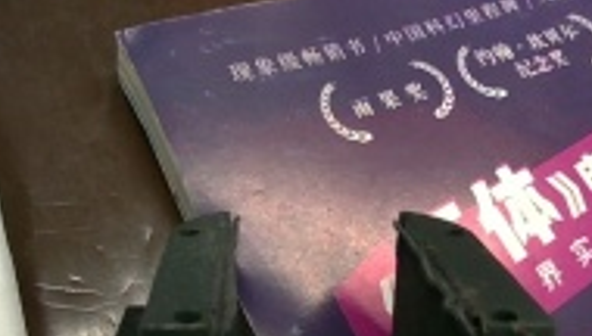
1. What is the distance between the surface at x=472, y=182 and the surface at x=32, y=48, measured point to point in centimeters? A rough figure will do.
approx. 8 centimetres
2. The surface at x=334, y=256: less than 5.1 centimetres from camera? Reply YES or NO.
NO
3. Estimate the camera's range to the surface at x=32, y=48. (Unit: centimeters) A rough figure will do.
approx. 13 centimetres
4. How far do you reckon the surface at x=543, y=284 is from the surface at x=334, y=256 in centimeters? A rough figure will do.
approx. 3 centimetres
5. Distance of the surface at x=472, y=182 from camera < 5 centimetres? Reply YES or NO.
NO
6. Checking: how far is the surface at x=543, y=284 from my camera right now in centimeters? A rough figure will do.
approx. 11 centimetres
